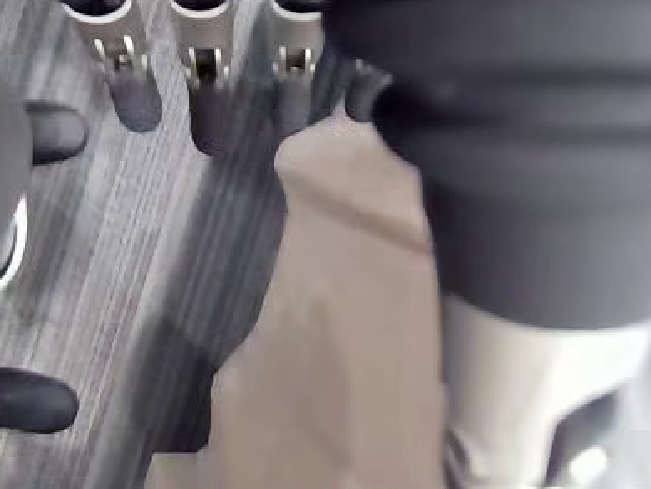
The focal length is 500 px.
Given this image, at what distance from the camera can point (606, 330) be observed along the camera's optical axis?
0.06 m

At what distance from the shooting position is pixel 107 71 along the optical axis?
12.8 centimetres

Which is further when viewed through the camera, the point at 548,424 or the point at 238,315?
the point at 238,315

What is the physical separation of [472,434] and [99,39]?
0.11 meters

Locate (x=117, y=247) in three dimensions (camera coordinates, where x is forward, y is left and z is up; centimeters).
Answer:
(58.3, 24.9, -0.4)

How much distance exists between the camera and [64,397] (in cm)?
55.6

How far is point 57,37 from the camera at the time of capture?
51.0 centimetres

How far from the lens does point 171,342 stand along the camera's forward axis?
2.054 feet

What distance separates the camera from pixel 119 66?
0.13m

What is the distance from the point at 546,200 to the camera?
56 millimetres

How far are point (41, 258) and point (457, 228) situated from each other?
59.9cm

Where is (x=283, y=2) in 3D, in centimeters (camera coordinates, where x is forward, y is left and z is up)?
(11.6, 1.0, 5.7)

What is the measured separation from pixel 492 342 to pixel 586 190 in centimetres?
2.2

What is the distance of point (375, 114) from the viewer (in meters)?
0.06

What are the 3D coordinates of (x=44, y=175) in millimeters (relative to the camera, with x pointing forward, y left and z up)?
(535, 318, 78)

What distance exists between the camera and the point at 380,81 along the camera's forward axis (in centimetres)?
10.4

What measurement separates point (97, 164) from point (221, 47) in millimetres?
483

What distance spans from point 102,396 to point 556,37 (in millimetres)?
662

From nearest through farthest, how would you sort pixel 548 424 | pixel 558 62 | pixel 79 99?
pixel 558 62 < pixel 548 424 < pixel 79 99

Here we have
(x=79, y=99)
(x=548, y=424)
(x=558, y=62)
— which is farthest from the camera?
(x=79, y=99)

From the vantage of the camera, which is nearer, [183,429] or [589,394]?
[589,394]

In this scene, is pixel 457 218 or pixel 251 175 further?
pixel 251 175
